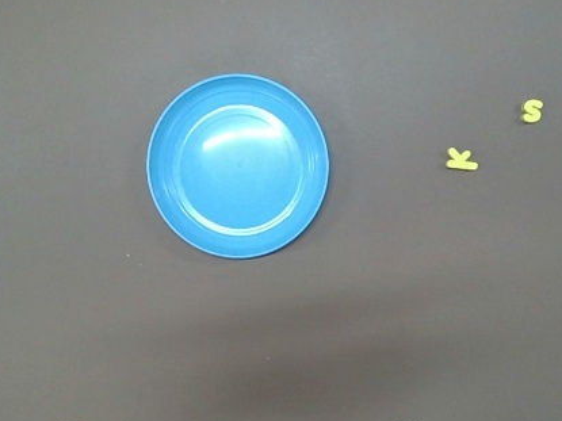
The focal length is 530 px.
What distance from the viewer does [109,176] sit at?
0.598 metres

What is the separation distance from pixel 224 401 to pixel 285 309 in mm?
134

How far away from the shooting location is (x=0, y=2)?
58.8 centimetres

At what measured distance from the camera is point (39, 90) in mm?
593

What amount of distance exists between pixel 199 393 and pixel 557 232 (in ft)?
1.482

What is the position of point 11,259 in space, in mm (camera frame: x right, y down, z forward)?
(-316, 57, 607)

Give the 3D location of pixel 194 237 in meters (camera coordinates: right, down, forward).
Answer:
(-0.097, 0.031, 0.585)

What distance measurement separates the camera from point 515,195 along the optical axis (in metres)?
0.589

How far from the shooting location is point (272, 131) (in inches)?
22.97

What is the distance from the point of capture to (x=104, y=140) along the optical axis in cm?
59.5

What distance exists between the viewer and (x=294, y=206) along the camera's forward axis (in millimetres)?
584

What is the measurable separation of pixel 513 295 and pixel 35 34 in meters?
0.614

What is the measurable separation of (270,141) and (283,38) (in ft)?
0.371

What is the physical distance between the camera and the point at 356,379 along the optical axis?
0.606m

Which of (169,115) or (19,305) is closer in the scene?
(169,115)

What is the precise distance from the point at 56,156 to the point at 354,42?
0.358 meters

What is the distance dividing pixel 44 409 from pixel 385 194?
0.481 meters

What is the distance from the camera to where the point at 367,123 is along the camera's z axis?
58.8 cm

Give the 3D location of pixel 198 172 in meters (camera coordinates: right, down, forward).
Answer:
(-0.092, -0.042, 0.587)
